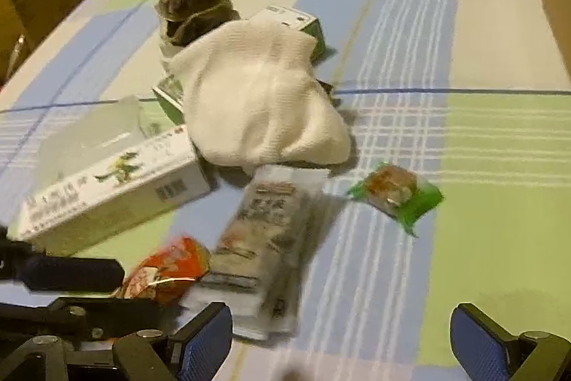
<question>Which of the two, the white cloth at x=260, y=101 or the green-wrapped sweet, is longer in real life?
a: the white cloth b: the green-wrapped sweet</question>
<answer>a</answer>
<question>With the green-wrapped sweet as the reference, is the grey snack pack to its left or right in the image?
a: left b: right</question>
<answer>a</answer>
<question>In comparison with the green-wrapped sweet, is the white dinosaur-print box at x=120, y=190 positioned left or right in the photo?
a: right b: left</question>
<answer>b</answer>
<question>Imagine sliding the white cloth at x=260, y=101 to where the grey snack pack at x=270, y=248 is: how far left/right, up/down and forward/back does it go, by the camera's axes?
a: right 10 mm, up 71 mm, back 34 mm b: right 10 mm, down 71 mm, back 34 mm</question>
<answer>b</answer>
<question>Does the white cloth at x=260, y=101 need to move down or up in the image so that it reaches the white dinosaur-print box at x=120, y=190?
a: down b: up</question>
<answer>a</answer>
